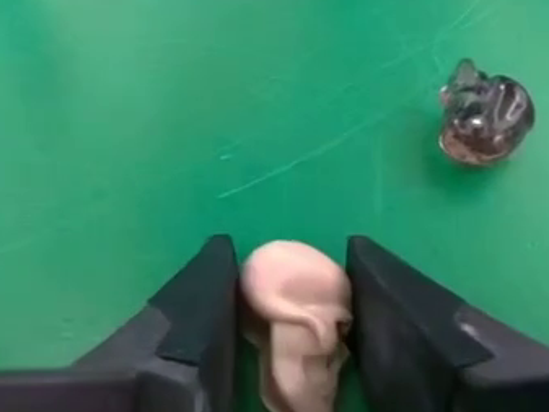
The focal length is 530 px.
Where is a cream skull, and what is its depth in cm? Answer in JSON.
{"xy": [295, 282], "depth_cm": 8.9}
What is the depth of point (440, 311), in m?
0.072
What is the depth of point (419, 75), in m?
0.129
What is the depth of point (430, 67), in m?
0.130
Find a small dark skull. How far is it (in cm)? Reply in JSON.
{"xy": [487, 103], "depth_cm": 11.0}
